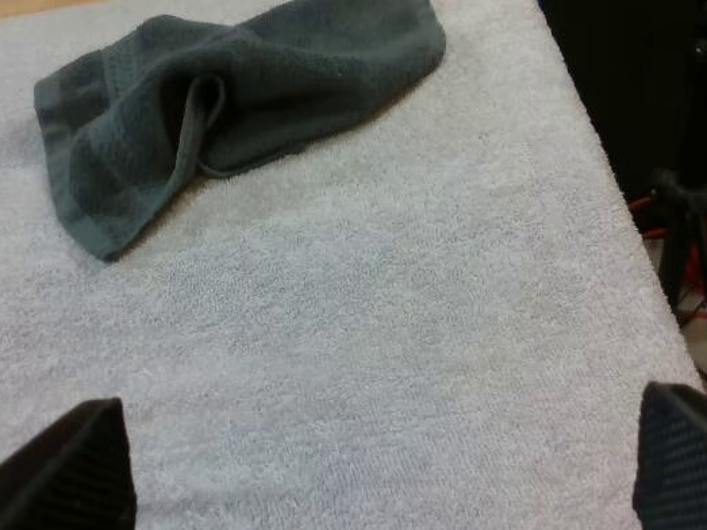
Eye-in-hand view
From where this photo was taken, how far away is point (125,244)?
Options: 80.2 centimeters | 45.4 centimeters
45.4 centimeters
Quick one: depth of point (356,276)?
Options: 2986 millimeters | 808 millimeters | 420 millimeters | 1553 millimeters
420 millimeters
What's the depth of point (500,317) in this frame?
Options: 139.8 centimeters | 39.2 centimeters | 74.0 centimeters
39.2 centimeters
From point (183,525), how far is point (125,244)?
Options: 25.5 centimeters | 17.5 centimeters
17.5 centimeters
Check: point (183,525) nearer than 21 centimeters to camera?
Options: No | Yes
No
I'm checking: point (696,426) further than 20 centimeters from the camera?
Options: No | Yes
No
